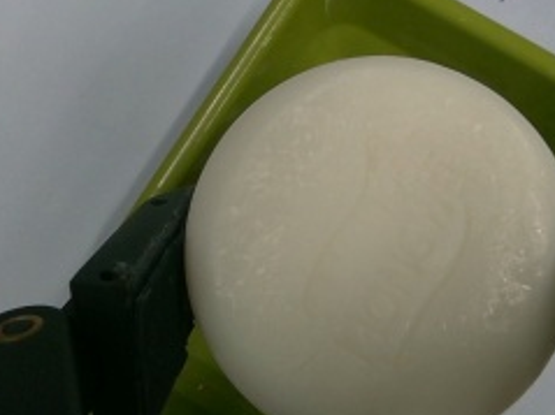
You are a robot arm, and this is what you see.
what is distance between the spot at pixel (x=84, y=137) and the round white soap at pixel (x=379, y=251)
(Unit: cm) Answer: 11.8 cm.
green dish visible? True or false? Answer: True.
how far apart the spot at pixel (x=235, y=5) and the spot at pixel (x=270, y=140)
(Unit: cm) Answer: 10.6 cm.
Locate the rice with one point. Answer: Rice not found.
